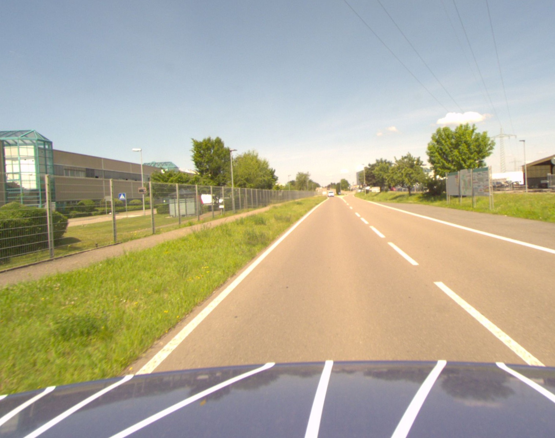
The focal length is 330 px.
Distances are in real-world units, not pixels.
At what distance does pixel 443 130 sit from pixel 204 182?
95.8ft

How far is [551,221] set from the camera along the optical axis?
41.4 feet

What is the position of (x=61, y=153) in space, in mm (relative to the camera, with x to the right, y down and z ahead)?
(-31799, -10108, 55466)

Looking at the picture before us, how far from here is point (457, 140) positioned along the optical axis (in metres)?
28.8

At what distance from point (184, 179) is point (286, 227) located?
3061 cm

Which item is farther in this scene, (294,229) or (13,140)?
(13,140)

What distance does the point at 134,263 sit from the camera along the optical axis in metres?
8.03

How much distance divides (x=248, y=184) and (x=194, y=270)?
96.3ft

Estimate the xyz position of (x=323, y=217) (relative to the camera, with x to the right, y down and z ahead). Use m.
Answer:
(3.07, -0.12, 21.20)

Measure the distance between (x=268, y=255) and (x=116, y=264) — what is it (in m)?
3.40

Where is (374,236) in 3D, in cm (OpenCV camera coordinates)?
(358, 64, 1174)

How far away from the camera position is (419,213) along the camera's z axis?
20.8 metres

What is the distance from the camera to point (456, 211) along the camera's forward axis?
69.5 ft

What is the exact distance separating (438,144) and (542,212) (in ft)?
60.5

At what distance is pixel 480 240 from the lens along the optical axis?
31.3 ft

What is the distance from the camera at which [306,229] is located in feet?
49.1

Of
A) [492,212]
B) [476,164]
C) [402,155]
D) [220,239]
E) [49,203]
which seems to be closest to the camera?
[49,203]

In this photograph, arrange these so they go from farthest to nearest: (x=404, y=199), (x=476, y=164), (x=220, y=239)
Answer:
(x=404, y=199) > (x=476, y=164) > (x=220, y=239)

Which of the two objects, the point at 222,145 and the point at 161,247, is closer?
the point at 161,247

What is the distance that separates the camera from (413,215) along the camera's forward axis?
19417 mm

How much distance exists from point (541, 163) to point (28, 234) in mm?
63305

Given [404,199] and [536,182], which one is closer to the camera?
[404,199]

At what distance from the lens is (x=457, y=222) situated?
14.4m
